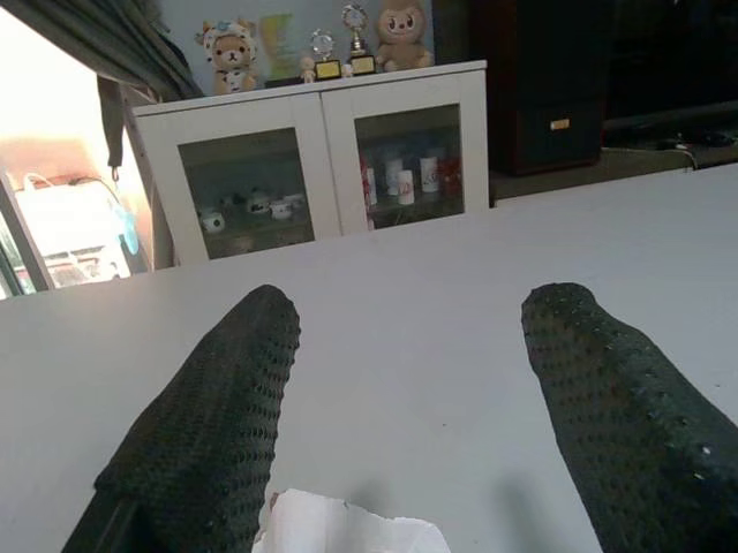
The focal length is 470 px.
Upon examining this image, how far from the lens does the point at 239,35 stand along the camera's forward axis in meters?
1.017

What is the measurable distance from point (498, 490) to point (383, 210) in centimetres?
89.7

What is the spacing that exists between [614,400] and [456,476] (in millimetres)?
139

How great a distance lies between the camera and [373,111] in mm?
927

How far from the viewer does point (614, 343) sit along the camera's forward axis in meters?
0.073

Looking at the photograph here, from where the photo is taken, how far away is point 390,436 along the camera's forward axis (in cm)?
21.7

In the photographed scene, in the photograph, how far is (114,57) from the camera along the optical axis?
39.80 inches

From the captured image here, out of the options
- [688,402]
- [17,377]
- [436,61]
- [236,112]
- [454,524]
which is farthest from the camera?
[436,61]

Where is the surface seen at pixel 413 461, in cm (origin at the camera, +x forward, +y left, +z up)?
(20.2, -1.8, -8.2)

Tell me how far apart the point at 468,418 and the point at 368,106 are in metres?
0.810

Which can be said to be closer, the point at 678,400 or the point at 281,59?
the point at 678,400

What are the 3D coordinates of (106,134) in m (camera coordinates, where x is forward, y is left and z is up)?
(1.109, 0.637, 0.336)

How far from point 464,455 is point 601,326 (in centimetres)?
14.2

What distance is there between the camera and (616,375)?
2.70 inches

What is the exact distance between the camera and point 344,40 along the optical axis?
1.097 m

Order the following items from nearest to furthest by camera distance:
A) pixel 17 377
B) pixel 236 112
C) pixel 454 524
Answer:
pixel 454 524 < pixel 17 377 < pixel 236 112

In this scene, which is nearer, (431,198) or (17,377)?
(17,377)

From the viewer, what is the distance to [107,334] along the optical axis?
359 millimetres

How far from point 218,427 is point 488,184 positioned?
3.411 ft

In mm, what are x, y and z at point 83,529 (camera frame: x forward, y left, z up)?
(54, 34, -30)

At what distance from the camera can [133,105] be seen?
110.7 cm

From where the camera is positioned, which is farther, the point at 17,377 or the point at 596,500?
the point at 17,377

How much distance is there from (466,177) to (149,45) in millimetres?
760
